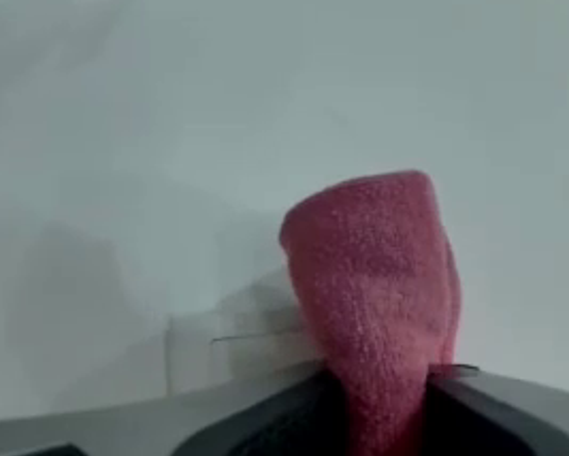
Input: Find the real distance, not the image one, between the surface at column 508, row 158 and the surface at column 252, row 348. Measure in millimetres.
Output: 154 millimetres.
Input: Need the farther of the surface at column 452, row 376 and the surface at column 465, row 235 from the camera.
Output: The surface at column 465, row 235.
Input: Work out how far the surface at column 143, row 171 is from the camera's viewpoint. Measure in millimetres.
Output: 182 millimetres.
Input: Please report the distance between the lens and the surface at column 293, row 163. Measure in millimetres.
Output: 163 millimetres.
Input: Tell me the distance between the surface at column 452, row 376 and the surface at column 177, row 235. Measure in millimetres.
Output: 134 millimetres.
